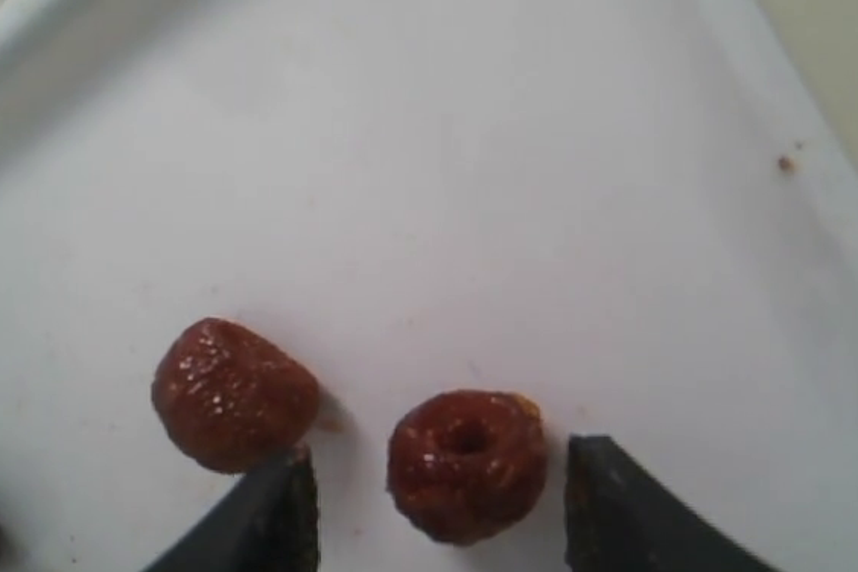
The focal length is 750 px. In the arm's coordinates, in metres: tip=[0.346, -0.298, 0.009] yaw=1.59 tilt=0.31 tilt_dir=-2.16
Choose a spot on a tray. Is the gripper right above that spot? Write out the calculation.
Tray: pixel (505, 178)
Spot straight below the gripper: (438, 494)
Error right in the image ~ 0.006 m
Error up in the image ~ 0.050 m
Image right, in the arm's axes = (cos(yaw), sin(yaw)) = (cos(1.59), sin(1.59)) = (-0.019, 1.000)
Image up, in the arm's axes = (-sin(yaw), cos(yaw)) = (-1.000, -0.019)
Move = error right * image right + error up * image up = 0.006 * (-0.019, 1.000) + 0.050 * (-1.000, -0.019) = (-0.050, 0.005) m
New position = tip + move = (0.346, -0.298) + (-0.050, 0.005) = (0.296, -0.293) m
Length of the move = sqrt((-0.050)**2 + 0.005**2) = 0.050 m
Lined up (within 0.02 m)? 0.050 >= 0.02, so no
